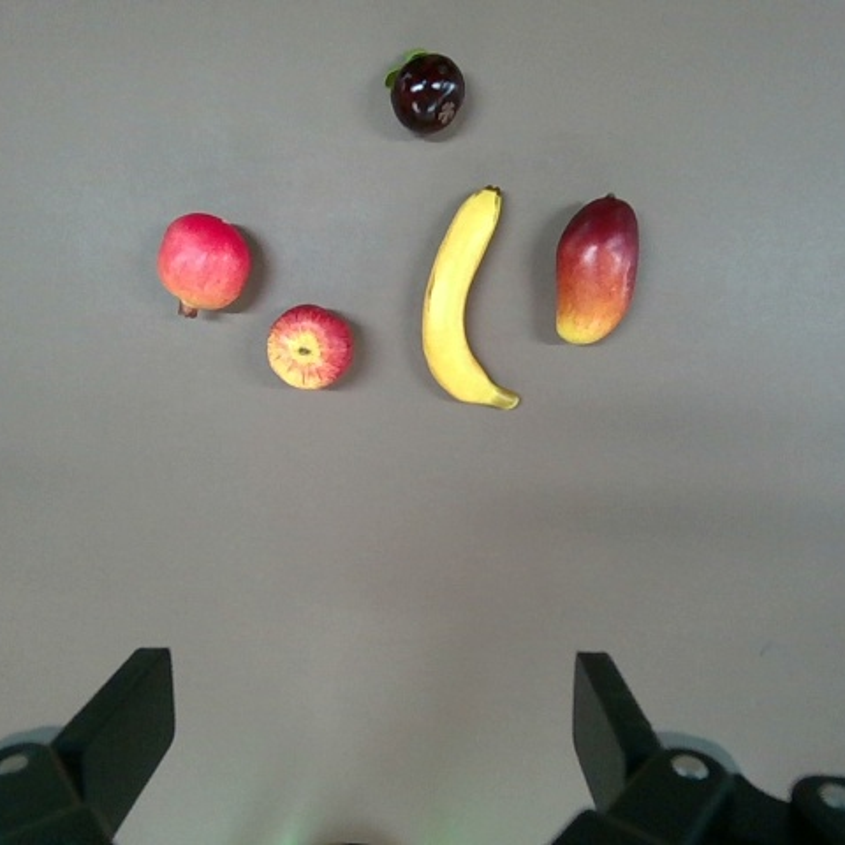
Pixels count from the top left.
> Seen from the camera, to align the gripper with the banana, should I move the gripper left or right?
right
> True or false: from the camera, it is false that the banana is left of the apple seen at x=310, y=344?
true
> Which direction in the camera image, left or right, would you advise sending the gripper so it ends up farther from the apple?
right
